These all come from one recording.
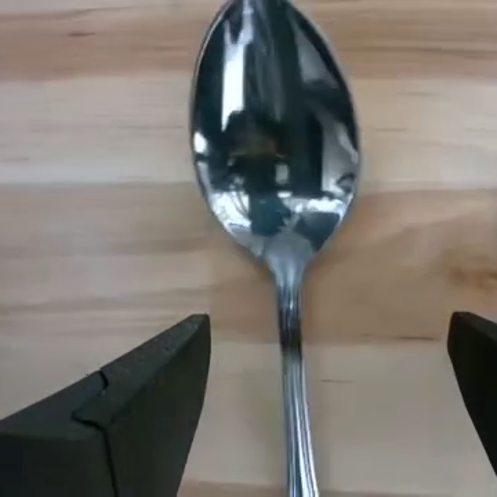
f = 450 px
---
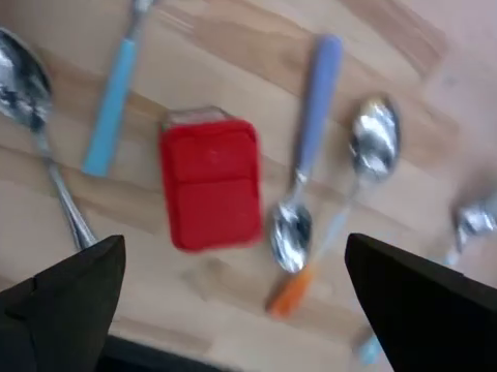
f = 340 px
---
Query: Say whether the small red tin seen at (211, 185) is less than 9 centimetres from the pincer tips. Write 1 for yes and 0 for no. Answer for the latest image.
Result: 1
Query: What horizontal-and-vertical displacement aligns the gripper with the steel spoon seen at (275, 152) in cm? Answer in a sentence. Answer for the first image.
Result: To center the steel spoon seen at (275, 152) on the tool axis, the gripper moves 1.4 centimetres to the left and 4.2 centimetres up.
